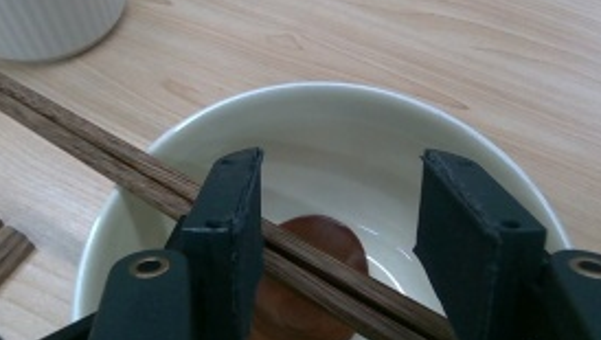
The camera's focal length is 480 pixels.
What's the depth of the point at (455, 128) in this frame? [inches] 5.6
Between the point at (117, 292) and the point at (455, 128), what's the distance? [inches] 4.3
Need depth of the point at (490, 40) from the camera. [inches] 10.5
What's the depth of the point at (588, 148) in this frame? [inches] 8.9
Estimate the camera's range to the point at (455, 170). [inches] 3.6
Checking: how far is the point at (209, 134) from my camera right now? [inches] 5.6
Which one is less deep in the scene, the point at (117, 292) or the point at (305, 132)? point at (117, 292)
